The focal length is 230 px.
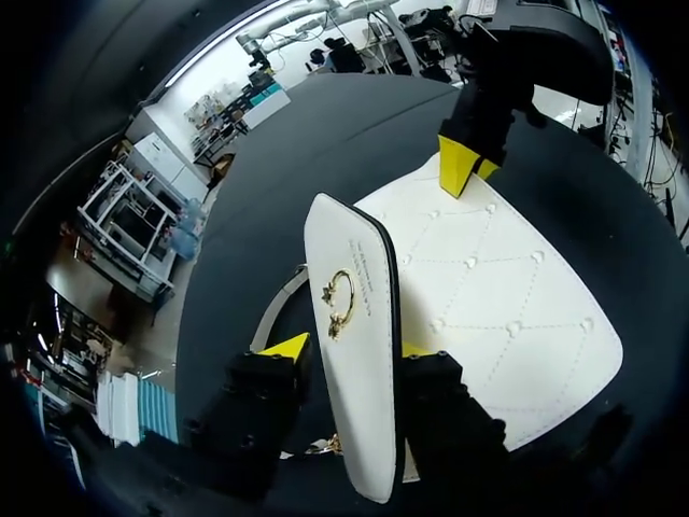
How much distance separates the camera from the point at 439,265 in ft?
0.407

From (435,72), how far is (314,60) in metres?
3.573

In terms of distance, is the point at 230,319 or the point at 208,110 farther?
the point at 208,110

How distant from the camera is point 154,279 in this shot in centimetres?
226.2

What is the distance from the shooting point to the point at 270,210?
0.359 metres

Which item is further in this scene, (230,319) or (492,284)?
(230,319)

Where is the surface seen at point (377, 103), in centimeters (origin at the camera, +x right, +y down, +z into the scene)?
(7.6, -35.0, 43.8)

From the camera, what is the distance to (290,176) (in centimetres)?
40.1

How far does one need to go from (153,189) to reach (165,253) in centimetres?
120.7

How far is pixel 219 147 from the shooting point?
4004 millimetres

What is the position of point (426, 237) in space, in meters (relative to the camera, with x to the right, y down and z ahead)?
(0.053, -0.012, 0.139)

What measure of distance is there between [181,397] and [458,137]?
17.08 inches

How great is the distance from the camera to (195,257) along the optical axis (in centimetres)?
249.8

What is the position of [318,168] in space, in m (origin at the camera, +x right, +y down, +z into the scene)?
(-0.044, -0.147, 0.363)

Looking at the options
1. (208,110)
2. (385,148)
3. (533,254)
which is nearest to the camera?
(533,254)

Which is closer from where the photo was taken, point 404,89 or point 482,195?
point 482,195

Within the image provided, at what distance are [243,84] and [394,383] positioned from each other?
5532mm

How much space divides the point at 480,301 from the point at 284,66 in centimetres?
551.4

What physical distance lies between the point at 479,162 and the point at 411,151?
16.5 cm

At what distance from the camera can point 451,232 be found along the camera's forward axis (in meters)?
0.131

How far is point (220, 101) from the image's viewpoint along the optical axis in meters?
3.621

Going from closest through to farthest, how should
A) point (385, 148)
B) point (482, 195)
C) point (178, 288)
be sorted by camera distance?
point (482, 195)
point (385, 148)
point (178, 288)

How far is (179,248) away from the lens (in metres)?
2.381
